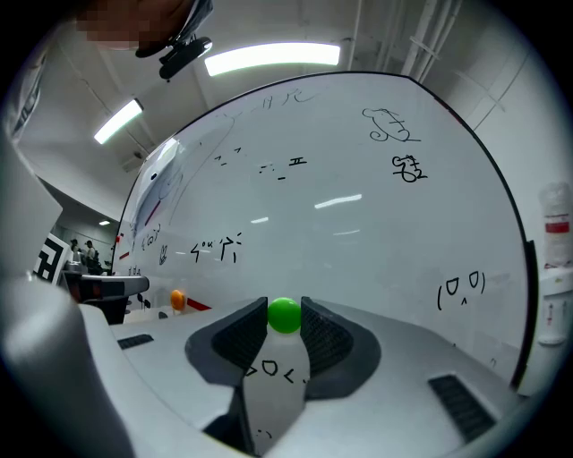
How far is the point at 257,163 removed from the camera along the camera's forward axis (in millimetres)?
193

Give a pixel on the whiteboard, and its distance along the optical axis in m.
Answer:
[376,224], 0.124 m

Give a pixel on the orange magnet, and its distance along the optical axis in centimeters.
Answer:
[177, 300], 15.1 centimeters

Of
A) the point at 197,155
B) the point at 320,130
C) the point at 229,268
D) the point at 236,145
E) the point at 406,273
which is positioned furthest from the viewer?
the point at 197,155

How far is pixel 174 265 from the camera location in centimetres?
18.2

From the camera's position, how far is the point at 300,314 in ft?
0.335

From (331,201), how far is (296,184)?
48 millimetres

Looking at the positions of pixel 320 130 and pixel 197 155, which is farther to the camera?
pixel 197 155

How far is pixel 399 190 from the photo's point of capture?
0.125 meters

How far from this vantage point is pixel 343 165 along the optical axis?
153mm

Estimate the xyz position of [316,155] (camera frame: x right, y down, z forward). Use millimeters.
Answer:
(42, -104, 168)

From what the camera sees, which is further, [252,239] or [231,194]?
[231,194]

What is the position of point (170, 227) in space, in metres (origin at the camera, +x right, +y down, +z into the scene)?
(-0.218, -0.006, 0.211)

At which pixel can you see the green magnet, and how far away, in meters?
(285,314), 0.103 meters

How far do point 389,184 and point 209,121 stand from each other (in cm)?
49.8

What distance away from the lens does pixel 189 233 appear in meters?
0.190

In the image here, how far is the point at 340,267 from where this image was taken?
12.2 centimetres

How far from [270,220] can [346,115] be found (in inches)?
8.88

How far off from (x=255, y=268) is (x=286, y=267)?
1.40 inches

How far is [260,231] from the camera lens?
0.156 meters
